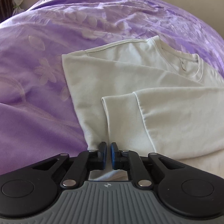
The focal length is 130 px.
Input: Estimate the distance between the camera and the purple bed cover seen at 20,86.
A: 9cm B: 15cm
Output: B
Input: What's the distance from my viewpoint to the cream long-sleeved sweatshirt seen at 124,82?
A: 30cm B: 13cm C: 9cm D: 20cm
Output: D
Input: Length of the straight line joining pixel 16,149 and pixel 196,124?
A: 28cm B: 15cm
Output: A
Input: Which of these two is further from the camera: pixel 168,153, pixel 186,95?
A: pixel 186,95 B: pixel 168,153
Output: A
Input: I need to know which is nearer the camera, pixel 160,86 or pixel 16,149.
A: pixel 16,149 B: pixel 160,86
Output: A
Input: Between pixel 111,130 and pixel 156,76, what's closest to the camera?
A: pixel 111,130 B: pixel 156,76
Output: A
